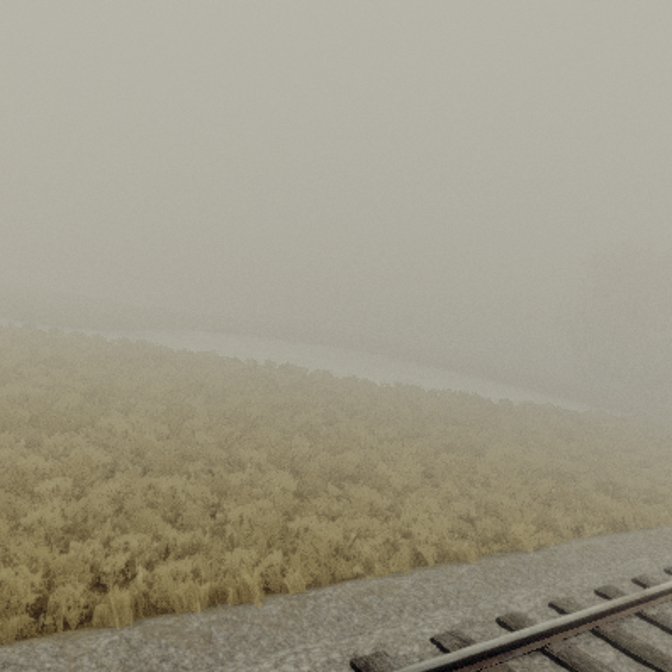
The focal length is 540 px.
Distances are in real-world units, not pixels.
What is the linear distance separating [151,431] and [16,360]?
23.2 feet

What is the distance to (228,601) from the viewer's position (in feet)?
18.9

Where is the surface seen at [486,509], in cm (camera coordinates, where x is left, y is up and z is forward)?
(-291, -349, 1083)

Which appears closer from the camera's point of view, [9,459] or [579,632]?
[579,632]

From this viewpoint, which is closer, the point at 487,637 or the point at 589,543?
the point at 487,637

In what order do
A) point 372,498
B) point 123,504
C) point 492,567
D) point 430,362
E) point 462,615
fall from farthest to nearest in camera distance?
point 430,362
point 372,498
point 123,504
point 492,567
point 462,615

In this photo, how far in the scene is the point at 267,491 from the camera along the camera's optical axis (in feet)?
32.5

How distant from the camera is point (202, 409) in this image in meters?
14.7

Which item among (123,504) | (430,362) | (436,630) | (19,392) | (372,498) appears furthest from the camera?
(430,362)

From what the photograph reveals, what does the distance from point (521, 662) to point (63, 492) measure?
6.50 m

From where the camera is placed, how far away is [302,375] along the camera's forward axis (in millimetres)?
26329

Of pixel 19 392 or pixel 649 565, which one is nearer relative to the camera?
pixel 649 565

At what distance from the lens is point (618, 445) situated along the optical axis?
22.4 metres

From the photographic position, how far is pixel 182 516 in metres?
8.51

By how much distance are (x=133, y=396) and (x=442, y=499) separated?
8860 mm

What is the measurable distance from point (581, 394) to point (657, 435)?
65.0ft

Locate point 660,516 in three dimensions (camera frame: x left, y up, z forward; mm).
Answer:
(-6891, -3950, 12120)

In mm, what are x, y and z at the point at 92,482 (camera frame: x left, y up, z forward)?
(4212, -2560, 8846)

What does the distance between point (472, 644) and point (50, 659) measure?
4009mm
